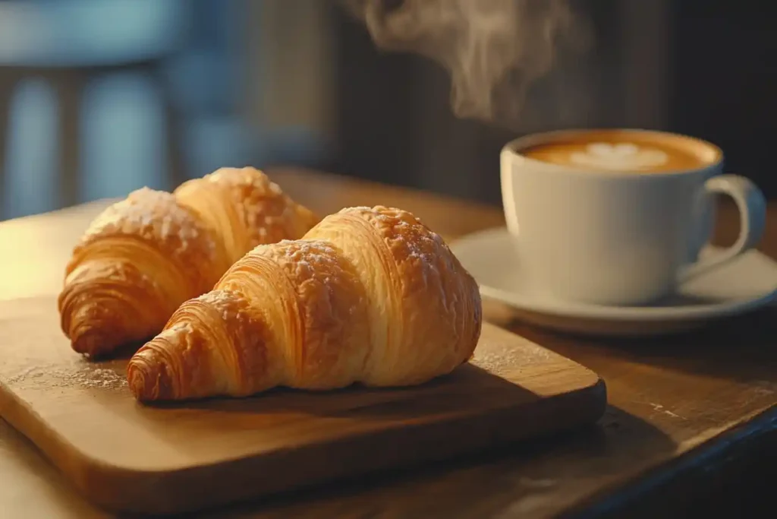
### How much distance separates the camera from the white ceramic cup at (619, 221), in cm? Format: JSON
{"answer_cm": 66.8}

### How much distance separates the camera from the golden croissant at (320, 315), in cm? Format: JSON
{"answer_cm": 54.5}

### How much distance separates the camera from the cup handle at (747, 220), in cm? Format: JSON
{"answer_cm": 67.9}

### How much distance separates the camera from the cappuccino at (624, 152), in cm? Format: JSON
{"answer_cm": 73.5}

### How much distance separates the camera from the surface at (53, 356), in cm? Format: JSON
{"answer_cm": 58.9}

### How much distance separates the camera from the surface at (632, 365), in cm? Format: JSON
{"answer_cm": 62.4}

